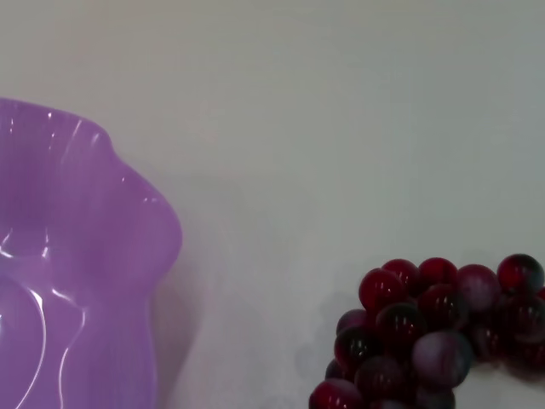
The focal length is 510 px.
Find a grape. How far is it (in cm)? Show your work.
Position in the image: (519, 270)
Edges: (520, 254), (520, 292)
Size in pixels = 292 - 254 = 38 px
Actual size ~ 1.6 cm
Distance = focal length * actual size / size in pixels = 510 * 1.6 / 38 = 21.5 cm
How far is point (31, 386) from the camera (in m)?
0.211
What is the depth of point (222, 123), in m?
0.321
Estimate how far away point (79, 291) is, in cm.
23.8
